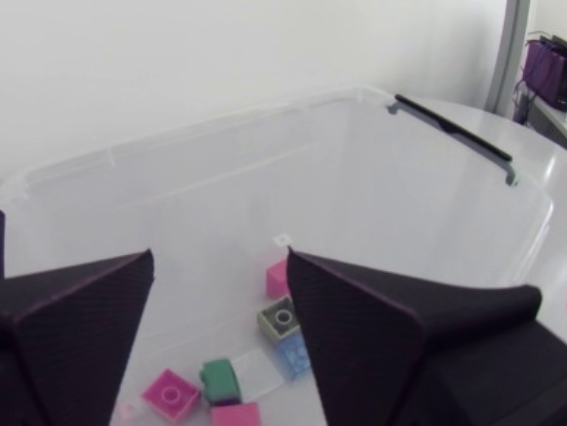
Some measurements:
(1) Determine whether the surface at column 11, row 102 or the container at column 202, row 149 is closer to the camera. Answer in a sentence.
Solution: Of the surface at column 11, row 102 and the container at column 202, row 149, the one in front from the camera's view is the surface at column 11, row 102.
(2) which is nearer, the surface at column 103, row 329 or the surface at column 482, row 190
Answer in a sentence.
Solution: Of the surface at column 103, row 329 and the surface at column 482, row 190, the lower depth value goes to the surface at column 103, row 329.
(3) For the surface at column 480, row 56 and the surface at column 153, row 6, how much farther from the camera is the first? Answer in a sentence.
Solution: How much farther the surface at column 480, row 56 is than the surface at column 153, row 6 from the camera: 66.9 cm.
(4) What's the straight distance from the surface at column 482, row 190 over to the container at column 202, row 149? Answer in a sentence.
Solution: Between the surface at column 482, row 190 and the container at column 202, row 149, the distance is 45.5 cm.
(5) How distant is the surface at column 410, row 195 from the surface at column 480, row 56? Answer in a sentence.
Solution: Taking depth into account, the surface at column 480, row 56 and the surface at column 410, row 195 are 101.5 cm apart.
